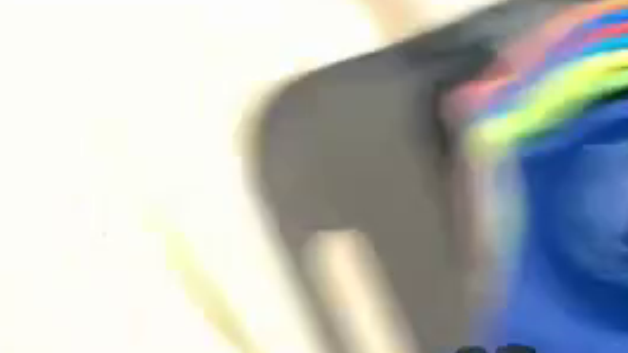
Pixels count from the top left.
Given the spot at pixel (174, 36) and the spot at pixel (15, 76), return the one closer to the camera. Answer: The spot at pixel (174, 36)
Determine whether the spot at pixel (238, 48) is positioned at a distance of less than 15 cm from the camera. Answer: No
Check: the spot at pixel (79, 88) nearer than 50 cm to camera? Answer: Yes
